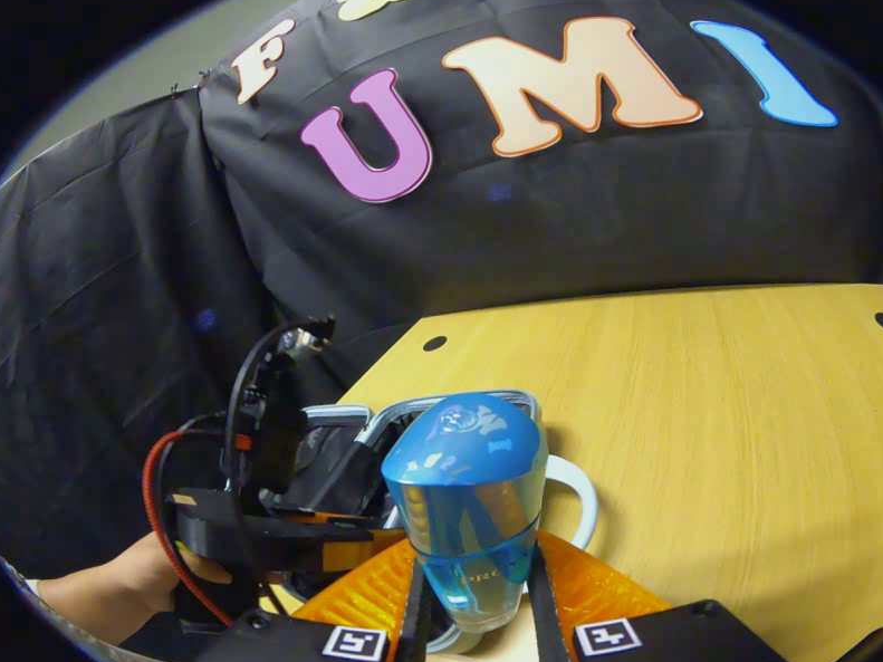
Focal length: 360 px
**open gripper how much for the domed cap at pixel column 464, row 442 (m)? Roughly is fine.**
0.04

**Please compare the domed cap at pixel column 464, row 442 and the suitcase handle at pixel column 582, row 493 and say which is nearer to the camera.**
domed cap

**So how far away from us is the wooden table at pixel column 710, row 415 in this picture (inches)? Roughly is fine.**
14

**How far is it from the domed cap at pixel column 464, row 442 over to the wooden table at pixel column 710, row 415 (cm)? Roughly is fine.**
39

